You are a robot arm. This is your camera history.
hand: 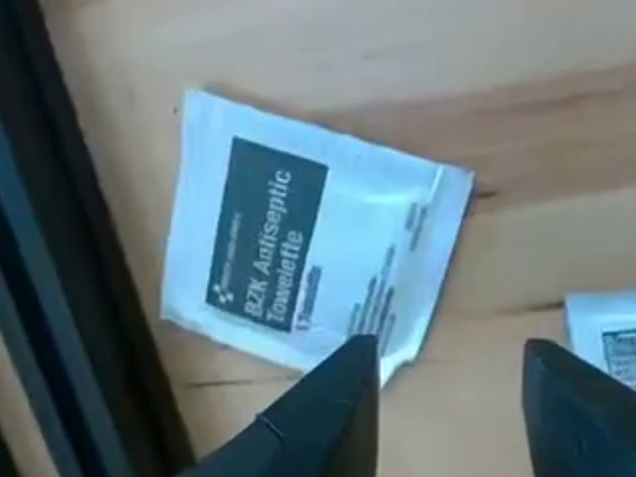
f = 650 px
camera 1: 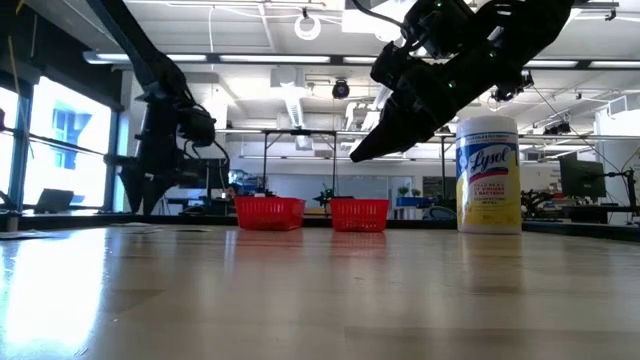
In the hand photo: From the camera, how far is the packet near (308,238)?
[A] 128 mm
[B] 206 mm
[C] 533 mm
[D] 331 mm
A

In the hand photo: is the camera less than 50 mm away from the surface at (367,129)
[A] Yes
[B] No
B

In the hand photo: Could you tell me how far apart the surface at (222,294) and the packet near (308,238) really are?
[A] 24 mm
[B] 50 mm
A

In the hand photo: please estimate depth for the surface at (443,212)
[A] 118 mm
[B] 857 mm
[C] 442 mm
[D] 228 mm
A

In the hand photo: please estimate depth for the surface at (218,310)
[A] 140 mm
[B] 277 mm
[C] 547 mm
A

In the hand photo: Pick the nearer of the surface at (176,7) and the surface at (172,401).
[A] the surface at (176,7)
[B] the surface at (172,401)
A

